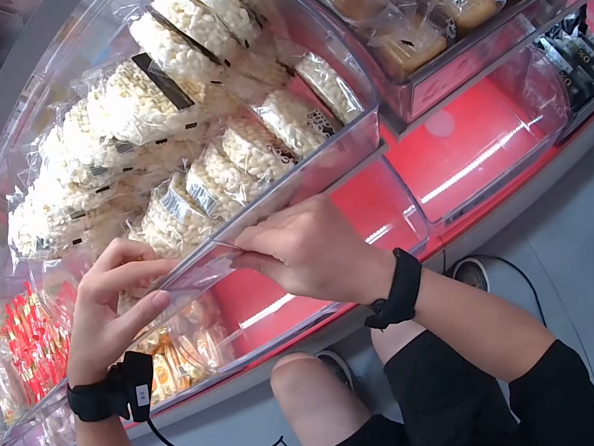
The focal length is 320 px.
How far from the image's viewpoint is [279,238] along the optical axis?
0.22m

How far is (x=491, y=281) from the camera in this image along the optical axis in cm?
63.5

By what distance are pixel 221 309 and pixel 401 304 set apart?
0.37 meters

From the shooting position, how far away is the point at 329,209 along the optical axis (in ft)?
0.82

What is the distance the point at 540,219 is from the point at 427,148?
41.4cm

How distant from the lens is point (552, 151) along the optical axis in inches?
13.56

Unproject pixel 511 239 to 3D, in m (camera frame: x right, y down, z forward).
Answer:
(0.506, 0.020, 0.632)

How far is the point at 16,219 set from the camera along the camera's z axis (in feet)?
0.76

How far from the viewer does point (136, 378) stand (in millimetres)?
243

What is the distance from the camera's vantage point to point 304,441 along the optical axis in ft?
1.27

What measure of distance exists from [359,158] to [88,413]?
0.33 meters

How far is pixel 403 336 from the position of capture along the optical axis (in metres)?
0.35

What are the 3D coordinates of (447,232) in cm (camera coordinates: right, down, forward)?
(20.3, 0.8, 39.9)

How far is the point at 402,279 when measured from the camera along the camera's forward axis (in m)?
0.24

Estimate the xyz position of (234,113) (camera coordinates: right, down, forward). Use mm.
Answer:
(-52, -97, 267)
